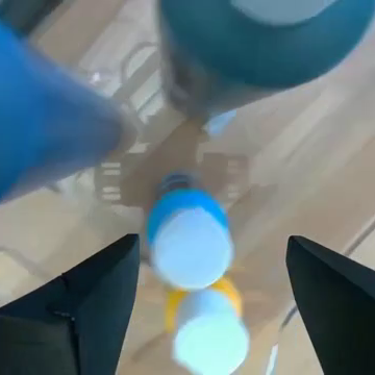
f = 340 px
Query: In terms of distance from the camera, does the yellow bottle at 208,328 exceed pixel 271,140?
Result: No
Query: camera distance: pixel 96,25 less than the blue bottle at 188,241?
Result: No
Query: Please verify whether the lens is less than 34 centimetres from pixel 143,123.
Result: Yes
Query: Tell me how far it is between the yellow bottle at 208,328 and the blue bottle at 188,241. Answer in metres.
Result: 0.033 metres
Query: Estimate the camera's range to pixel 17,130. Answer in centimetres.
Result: 6.7 centimetres
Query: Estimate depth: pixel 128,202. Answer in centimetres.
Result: 21.5 centimetres
